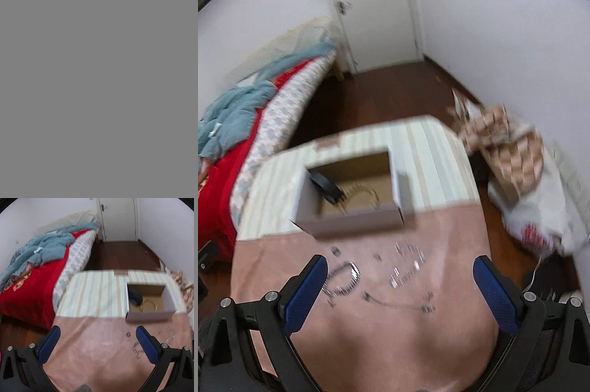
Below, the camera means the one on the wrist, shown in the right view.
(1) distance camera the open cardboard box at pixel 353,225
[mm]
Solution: 301 millimeters
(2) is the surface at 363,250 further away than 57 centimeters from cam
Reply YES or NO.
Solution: NO
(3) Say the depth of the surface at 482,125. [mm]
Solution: 622 millimeters
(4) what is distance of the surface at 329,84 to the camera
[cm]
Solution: 189.3 centimeters
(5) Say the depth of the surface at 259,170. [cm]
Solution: 49.0 centimeters
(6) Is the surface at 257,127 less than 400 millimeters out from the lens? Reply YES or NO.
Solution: NO
